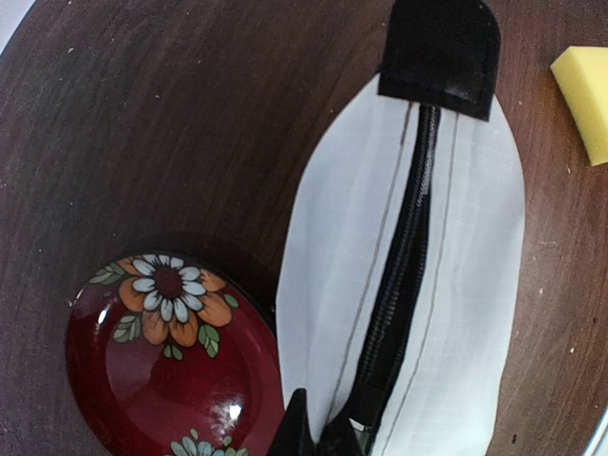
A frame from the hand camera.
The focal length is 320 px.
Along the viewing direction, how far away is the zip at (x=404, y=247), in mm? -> Approximately 71 mm
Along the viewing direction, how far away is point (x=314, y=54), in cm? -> Approximately 18.6 cm
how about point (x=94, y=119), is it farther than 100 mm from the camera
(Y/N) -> Y
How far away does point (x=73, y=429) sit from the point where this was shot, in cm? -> Approximately 17.4 cm
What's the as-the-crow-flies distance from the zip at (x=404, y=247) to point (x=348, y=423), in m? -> Approximately 0.046 m
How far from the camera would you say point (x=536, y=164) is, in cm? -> Approximately 17.3 cm
